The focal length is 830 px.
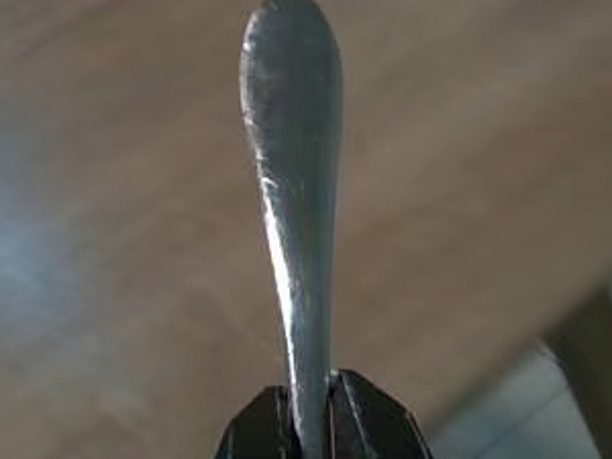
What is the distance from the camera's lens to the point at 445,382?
216mm

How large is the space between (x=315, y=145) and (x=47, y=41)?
42.3 centimetres

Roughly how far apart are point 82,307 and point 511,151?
0.505ft

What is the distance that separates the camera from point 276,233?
11.1cm

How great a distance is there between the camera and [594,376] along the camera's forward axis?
18.74 inches

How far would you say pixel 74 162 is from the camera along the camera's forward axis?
0.368 metres

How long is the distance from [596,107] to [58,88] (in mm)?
270

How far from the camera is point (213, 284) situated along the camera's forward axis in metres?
0.275

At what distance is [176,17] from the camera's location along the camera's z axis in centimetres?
47.1

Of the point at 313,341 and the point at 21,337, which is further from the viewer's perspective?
the point at 21,337

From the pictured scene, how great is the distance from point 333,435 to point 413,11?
333mm

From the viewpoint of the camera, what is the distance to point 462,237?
0.261 meters

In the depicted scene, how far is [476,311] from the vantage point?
23.4 cm

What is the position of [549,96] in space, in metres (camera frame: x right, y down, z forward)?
(0.086, -0.047, 0.310)

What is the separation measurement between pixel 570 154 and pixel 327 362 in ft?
0.665

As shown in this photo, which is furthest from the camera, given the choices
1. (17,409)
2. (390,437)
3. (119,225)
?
(119,225)

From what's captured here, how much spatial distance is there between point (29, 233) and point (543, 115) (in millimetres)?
199

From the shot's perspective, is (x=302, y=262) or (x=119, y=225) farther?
(x=119, y=225)

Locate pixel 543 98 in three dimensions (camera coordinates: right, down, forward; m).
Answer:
(0.084, -0.046, 0.309)

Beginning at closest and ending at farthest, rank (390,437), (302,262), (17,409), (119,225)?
(390,437) < (302,262) < (17,409) < (119,225)

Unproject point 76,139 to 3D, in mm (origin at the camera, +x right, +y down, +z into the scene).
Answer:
(-106, -41, 386)

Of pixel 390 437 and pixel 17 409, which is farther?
pixel 17 409

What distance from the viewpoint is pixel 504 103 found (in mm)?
314
